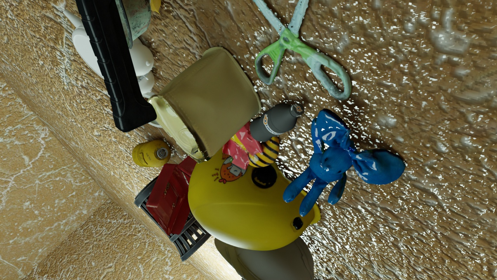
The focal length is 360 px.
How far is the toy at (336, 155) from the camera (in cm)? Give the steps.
Edges: (313, 119), (398, 177)
Real size ≈ 12.4 cm
Size in the image = √((398 − 313)² + (177 − 119)²) = 103 px
Distance = focal length × real size ÷ size in the image = 360 × 12.4 ÷ 103 = 43.3 cm
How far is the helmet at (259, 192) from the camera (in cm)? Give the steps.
Edges: (189, 205), (318, 206)
Real size ≈ 22.9 cm
Size in the image = √((318 − 189)² + (206 − 205)²) = 129 px
Distance = focal length × real size ÷ size in the image = 360 × 22.9 ÷ 129 = 63.9 cm
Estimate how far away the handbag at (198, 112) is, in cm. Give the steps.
Edges: (169, 136), (244, 72)
Real size ≈ 13.0 cm
Size in the image = √((244 − 169)² + (136 − 72)²) = 99 px
Distance = focal length × real size ÷ size in the image = 360 × 13.0 ÷ 99 = 47.3 cm
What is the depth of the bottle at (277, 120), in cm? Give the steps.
Edges: (250, 132), (303, 108)
Real size ≈ 7.5 cm
Size in the image = √((303 − 250)² + (132 − 108)²) = 58 px
Distance = focal length × real size ÷ size in the image = 360 × 7.5 ÷ 58 = 46.6 cm
